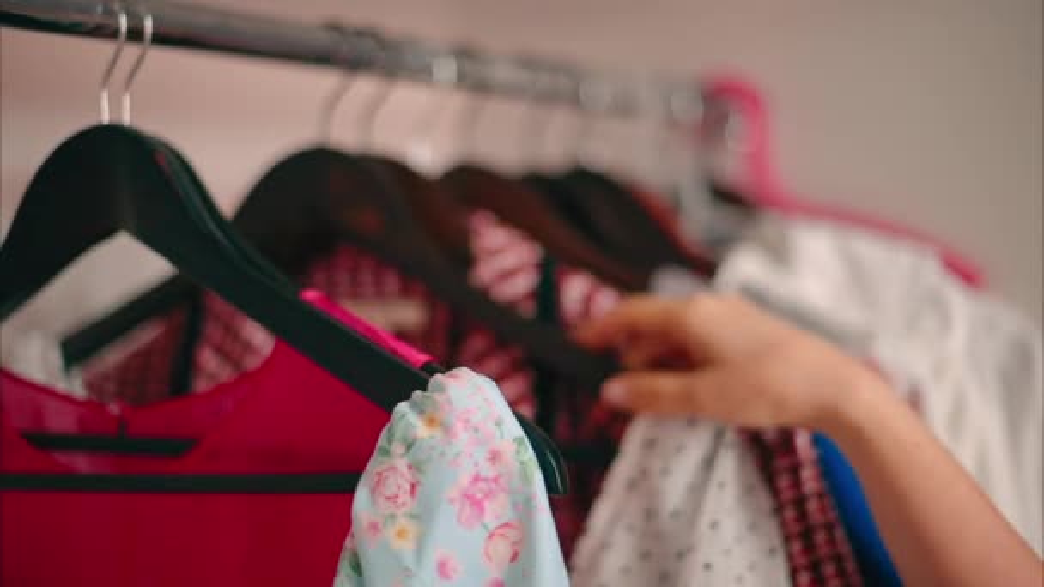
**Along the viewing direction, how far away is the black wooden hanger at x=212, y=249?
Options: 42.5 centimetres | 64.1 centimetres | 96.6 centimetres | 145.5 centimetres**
64.1 centimetres

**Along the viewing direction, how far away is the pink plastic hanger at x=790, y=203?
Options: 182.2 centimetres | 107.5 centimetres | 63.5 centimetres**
107.5 centimetres

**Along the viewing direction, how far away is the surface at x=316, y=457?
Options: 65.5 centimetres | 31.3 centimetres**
65.5 centimetres

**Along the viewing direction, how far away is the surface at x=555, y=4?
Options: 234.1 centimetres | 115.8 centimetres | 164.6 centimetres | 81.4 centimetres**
115.8 centimetres

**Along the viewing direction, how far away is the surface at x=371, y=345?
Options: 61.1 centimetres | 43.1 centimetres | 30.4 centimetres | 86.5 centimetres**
61.1 centimetres

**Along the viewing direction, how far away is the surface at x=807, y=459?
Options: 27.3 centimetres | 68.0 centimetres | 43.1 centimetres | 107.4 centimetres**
68.0 centimetres

